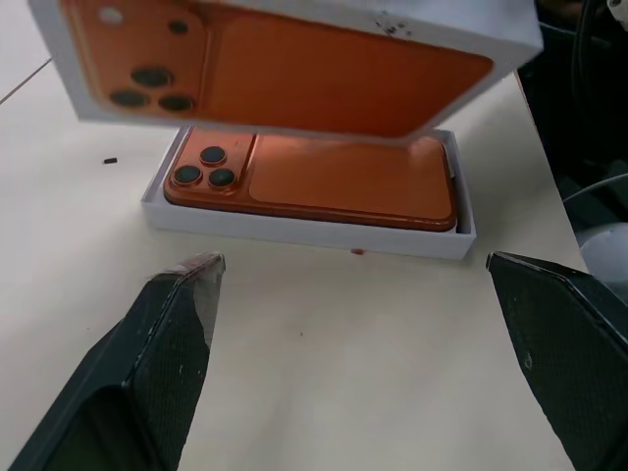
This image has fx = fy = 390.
In this image, the depth of the spot at [167, 452] is roughly 7 cm.
In this image, the depth of the spot at [287, 145] is roughly 22 cm.
In this image, the depth of the spot at [551, 285] is roughly 8 cm.
In this image, the depth of the spot at [578, 418] is roughly 7 cm.
In this image, the depth of the spot at [214, 182] is roughly 20 cm.
In this image, the depth of the spot at [416, 22] is roughly 12 cm.
The distance of the spot at [578, 418] from the spot at [167, 452] is about 7 cm.
Measured from the camera, the spot at [298, 236] is 21 cm away.
